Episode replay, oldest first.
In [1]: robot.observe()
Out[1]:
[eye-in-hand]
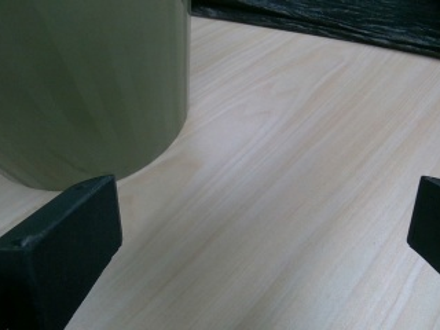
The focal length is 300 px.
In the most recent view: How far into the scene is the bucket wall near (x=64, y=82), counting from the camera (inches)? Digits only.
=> 5.4
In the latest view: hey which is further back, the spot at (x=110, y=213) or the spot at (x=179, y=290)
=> spot at (x=179, y=290)
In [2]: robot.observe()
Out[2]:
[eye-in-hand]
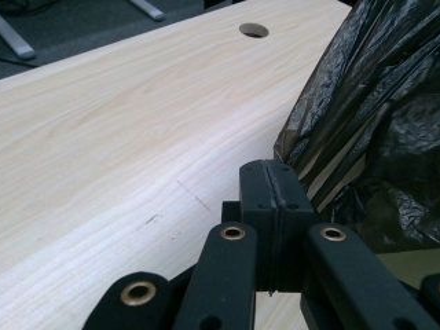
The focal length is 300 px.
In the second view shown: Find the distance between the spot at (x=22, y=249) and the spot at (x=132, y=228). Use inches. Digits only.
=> 3.2
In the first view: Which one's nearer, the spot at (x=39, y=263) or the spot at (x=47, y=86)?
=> spot at (x=39, y=263)
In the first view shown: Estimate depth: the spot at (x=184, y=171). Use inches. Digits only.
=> 8.8
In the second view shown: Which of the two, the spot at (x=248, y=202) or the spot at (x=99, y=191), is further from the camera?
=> spot at (x=99, y=191)
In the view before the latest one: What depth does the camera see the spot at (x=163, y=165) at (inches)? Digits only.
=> 8.9
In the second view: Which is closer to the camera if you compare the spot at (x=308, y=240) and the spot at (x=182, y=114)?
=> spot at (x=308, y=240)
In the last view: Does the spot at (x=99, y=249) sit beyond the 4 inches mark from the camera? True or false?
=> true
